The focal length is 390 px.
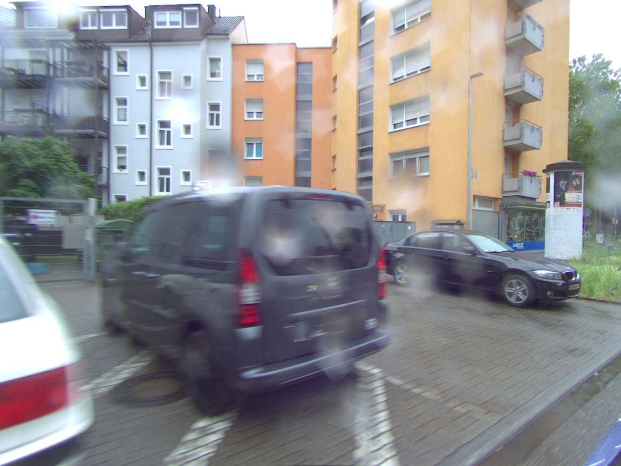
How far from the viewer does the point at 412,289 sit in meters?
8.83

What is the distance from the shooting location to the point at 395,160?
23.2 meters

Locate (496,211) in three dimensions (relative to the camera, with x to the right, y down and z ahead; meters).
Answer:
(10.21, -1.14, 20.78)

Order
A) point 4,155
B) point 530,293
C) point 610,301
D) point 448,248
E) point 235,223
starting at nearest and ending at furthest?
point 235,223
point 530,293
point 610,301
point 448,248
point 4,155

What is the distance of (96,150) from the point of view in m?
29.0

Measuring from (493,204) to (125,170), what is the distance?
78.9 ft

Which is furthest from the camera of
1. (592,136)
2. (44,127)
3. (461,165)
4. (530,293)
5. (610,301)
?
(592,136)

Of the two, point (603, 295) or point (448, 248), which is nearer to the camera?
point (603, 295)

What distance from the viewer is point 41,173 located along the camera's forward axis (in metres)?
13.6

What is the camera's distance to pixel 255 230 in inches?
111

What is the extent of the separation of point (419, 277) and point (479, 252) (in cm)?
160

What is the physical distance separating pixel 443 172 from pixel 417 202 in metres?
2.13

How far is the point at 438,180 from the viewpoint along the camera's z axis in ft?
66.2

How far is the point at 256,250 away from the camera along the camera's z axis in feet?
9.03

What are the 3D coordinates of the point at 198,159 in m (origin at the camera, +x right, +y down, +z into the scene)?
(-7.71, -4.92, 26.82)

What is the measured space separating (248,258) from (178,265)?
3.52 ft

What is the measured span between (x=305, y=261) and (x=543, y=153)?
26844mm

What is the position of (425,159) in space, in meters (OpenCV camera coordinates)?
(6.47, -3.96, 21.47)

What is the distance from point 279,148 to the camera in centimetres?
2796

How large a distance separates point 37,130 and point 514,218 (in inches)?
1227

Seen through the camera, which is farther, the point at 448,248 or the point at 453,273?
the point at 448,248

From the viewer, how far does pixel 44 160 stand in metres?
13.7

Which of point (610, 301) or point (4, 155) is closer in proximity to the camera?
point (610, 301)
